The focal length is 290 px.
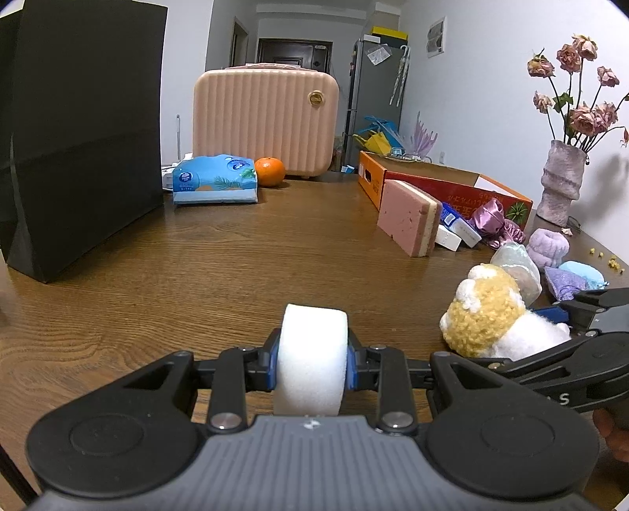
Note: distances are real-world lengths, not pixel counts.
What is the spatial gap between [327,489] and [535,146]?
141.7 cm

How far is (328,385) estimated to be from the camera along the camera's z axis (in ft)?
0.379

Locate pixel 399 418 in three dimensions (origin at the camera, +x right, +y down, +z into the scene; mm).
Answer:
(20, 37, 61)

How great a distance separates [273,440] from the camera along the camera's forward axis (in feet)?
0.176

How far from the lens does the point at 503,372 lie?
119 mm

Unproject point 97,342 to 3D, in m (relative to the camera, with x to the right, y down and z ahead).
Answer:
(-0.161, 0.059, 0.171)

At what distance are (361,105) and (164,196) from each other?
2882mm

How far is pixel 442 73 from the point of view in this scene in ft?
5.783

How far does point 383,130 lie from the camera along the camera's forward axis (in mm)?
2556

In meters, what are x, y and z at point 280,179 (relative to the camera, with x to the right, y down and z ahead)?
(-0.062, -0.159, 0.543)

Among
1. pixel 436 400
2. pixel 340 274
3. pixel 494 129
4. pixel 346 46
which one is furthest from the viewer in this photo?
pixel 346 46

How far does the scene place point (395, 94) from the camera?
2692 mm

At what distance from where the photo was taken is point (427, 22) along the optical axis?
6.073ft

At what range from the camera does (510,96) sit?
3.401 feet

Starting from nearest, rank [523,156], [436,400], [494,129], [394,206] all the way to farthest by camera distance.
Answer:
[436,400], [394,206], [523,156], [494,129]

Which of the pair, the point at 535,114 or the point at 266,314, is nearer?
the point at 266,314

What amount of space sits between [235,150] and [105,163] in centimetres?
32.4

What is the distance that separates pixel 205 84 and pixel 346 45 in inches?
178.44

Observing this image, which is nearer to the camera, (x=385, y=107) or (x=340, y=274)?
(x=340, y=274)

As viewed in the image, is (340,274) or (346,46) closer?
(340,274)

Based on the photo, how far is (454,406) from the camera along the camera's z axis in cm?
6.1

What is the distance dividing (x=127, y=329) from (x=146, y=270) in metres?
0.087

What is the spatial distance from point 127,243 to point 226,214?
0.149 meters
